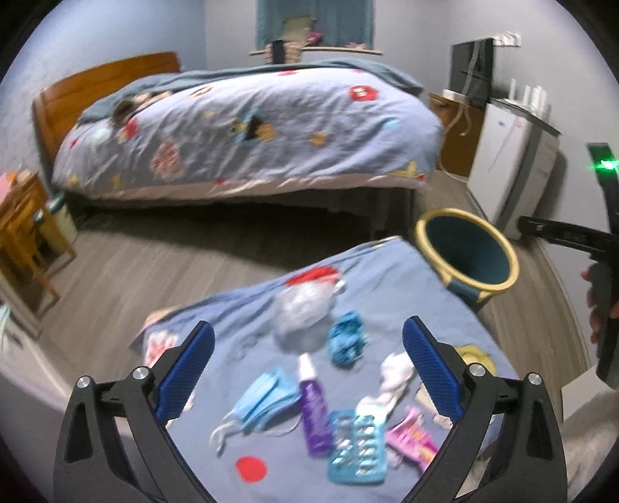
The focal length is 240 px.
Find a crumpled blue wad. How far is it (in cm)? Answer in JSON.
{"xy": [346, 343], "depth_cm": 29.0}
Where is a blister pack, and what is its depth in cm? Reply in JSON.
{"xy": [358, 447], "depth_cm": 20.1}
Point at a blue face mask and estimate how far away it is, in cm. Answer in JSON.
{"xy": [263, 401], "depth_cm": 23.7}
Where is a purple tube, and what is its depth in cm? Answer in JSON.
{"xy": [315, 408], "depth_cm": 23.0}
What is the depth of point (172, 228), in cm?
87.4
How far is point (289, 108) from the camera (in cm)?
53.9
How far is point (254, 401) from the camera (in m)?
0.235
